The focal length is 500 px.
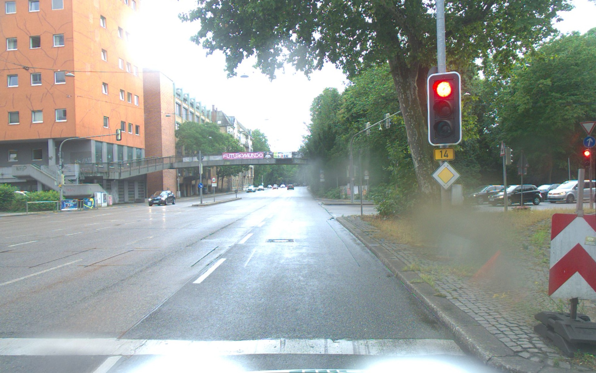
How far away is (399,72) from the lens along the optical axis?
2295cm

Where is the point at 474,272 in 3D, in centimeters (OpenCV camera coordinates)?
(278, 138, 814)

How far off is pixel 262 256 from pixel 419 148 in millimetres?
13255

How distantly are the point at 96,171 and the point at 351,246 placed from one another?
52.8 meters

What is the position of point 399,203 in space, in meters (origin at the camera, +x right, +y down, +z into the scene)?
(4.05, 0.78, 21.04)

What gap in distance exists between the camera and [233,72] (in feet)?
62.1

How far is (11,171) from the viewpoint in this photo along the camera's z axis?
55970mm

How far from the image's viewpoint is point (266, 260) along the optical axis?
1066 cm

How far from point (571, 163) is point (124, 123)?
55518 mm

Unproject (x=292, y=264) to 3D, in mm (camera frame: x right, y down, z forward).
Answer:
(-213, 1543, 9989)

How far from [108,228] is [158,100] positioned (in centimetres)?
6106

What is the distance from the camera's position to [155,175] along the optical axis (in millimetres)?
77521

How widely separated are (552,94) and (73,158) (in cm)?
5468

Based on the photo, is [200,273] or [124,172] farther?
[124,172]

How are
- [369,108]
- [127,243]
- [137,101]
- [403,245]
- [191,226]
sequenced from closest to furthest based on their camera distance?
[403,245] → [127,243] → [191,226] → [369,108] → [137,101]

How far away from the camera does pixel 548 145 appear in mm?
55899

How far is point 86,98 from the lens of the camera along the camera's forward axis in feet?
188

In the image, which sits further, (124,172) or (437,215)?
(124,172)

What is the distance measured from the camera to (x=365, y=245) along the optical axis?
1281 cm

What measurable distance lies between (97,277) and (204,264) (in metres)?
2.12

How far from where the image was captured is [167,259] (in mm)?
10863

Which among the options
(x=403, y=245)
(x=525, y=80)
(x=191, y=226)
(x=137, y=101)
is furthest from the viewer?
(x=137, y=101)

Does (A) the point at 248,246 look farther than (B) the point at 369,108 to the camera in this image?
No
